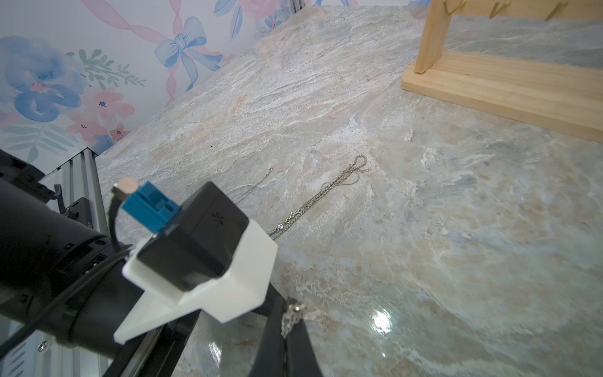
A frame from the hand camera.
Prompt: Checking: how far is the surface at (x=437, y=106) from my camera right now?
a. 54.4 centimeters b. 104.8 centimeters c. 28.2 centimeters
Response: c. 28.2 centimeters

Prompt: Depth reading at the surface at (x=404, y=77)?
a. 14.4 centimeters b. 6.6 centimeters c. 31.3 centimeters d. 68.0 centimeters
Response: c. 31.3 centimeters

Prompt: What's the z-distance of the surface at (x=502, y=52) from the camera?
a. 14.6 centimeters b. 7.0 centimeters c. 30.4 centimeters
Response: c. 30.4 centimeters

